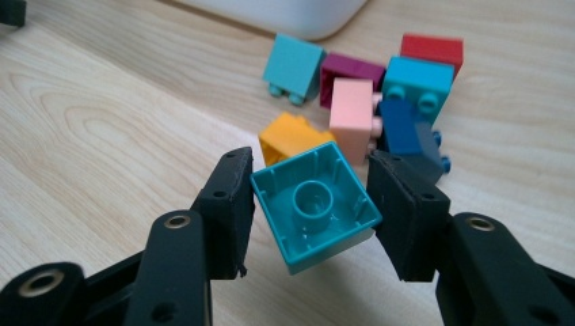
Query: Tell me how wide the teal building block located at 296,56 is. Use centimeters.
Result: Something like 3.3 cm.
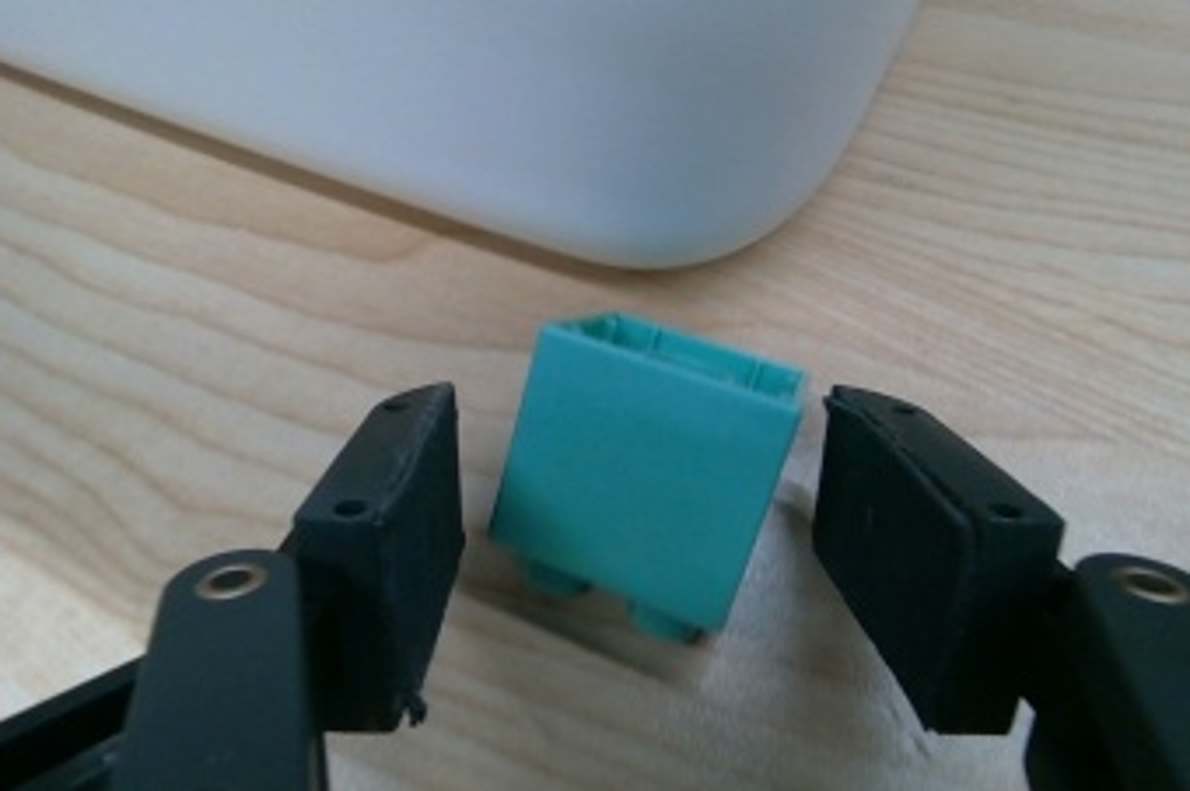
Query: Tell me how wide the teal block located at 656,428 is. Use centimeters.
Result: Something like 3.1 cm.
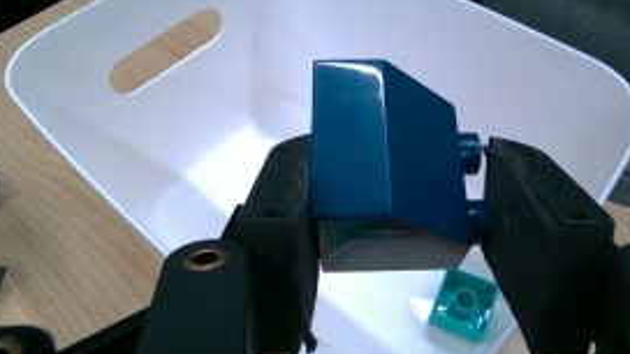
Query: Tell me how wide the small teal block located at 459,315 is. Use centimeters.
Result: Something like 3.0 cm.
